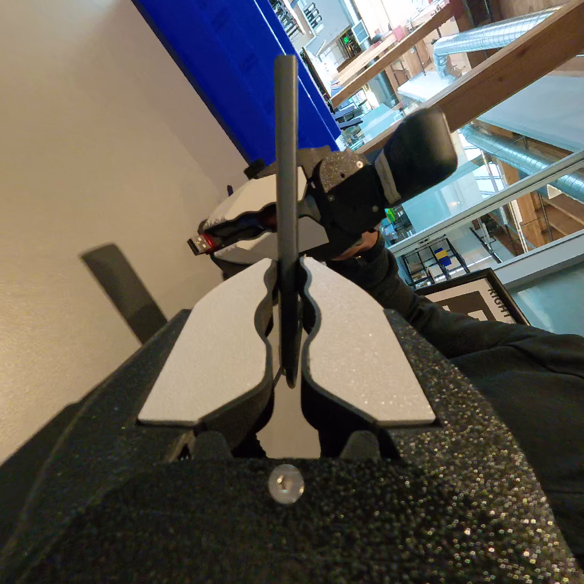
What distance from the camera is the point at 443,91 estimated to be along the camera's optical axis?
1453 mm

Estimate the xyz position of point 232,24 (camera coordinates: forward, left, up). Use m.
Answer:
(0.301, 0.064, 0.283)

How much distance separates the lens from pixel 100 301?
0.138 meters

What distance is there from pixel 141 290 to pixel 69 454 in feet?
0.372

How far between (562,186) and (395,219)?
2039mm

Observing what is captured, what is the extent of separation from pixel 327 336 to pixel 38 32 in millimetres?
256

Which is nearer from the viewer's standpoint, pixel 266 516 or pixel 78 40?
pixel 266 516

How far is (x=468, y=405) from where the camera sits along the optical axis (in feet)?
0.226

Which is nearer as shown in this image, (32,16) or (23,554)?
(23,554)

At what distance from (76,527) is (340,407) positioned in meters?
0.051

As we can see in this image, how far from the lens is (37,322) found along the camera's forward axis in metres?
0.113

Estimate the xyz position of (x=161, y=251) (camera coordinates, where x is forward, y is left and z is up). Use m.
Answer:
(0.183, 0.083, 0.026)

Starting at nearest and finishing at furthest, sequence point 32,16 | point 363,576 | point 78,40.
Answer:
point 363,576 < point 32,16 < point 78,40

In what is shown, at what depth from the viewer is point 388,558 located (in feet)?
0.142

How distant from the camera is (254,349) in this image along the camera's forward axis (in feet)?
0.267

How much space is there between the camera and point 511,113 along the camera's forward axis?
3754 millimetres

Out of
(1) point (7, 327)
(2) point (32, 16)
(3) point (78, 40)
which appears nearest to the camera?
(1) point (7, 327)

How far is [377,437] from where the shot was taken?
0.208ft

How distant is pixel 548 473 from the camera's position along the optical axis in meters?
0.278

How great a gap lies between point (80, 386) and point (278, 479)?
105 millimetres

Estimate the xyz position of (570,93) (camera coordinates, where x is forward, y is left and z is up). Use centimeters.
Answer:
(318.6, -302.9, 216.7)

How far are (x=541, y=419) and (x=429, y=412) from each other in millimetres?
349

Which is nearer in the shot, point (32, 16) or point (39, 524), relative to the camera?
point (39, 524)
